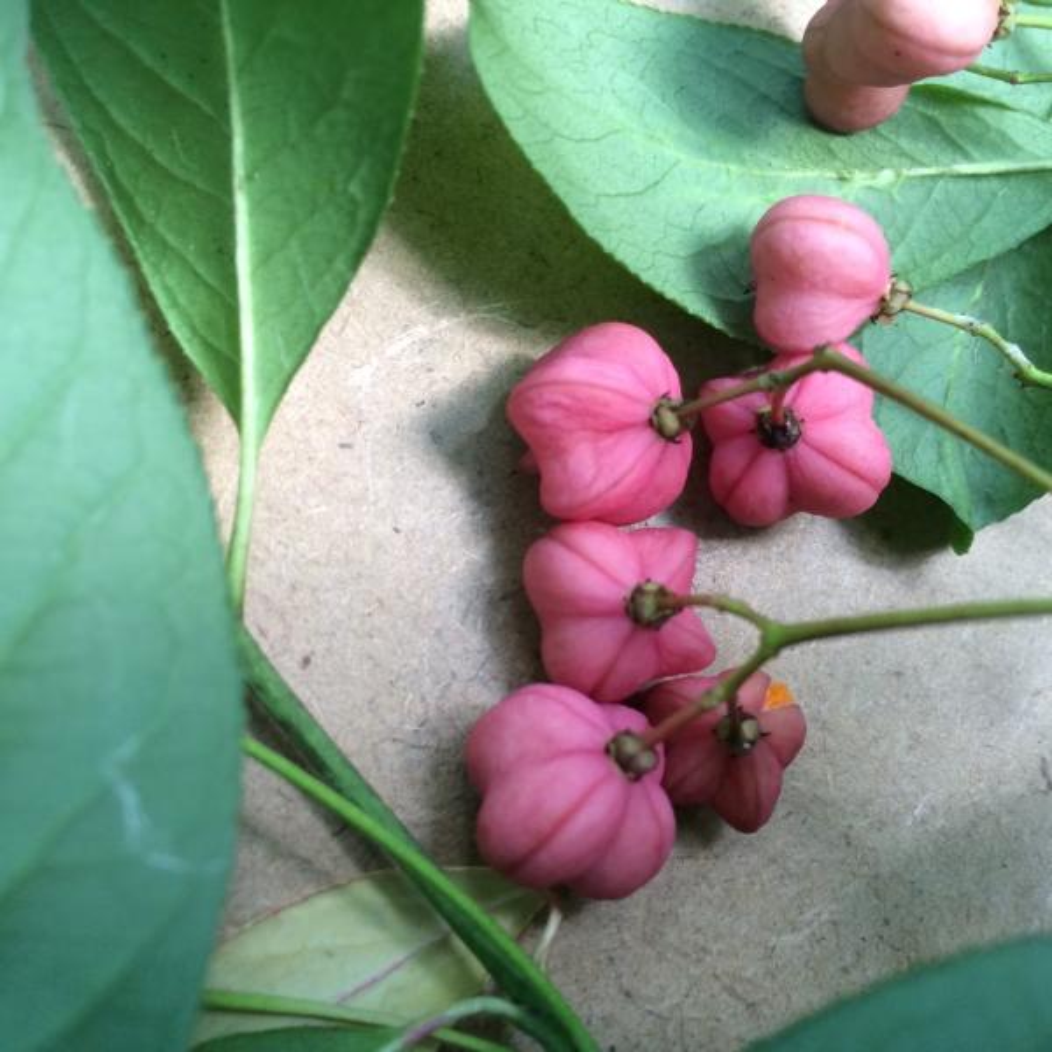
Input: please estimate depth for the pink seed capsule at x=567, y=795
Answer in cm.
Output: 13.5 cm
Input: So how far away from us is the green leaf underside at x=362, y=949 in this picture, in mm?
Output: 138 mm
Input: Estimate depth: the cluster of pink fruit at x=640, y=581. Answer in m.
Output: 0.143 m
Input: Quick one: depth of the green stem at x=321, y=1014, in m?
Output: 0.134 m
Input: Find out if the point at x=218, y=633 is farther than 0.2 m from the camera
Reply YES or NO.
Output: NO
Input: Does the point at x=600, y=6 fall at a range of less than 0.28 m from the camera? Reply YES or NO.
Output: YES
